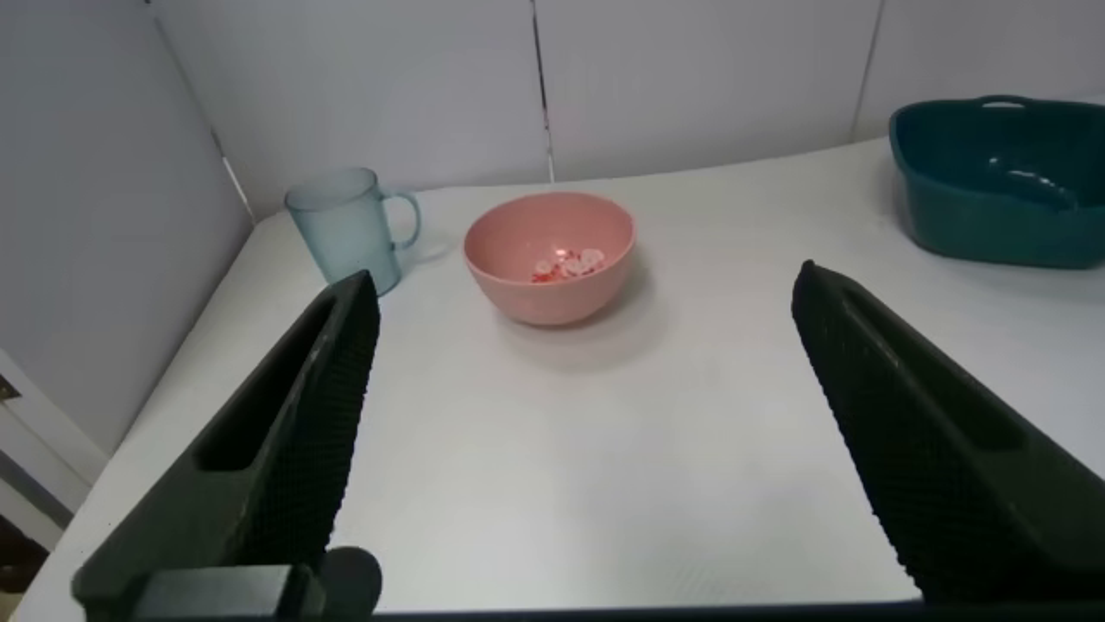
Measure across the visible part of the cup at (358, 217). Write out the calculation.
Real span ≈ 12.5 cm
Opposite edges: (334, 171), (394, 285)
Span in pixels = √((394 − 334)² + (285 − 171)²) = 129 px
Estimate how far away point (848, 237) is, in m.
0.541
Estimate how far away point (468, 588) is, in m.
0.316
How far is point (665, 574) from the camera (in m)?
0.309
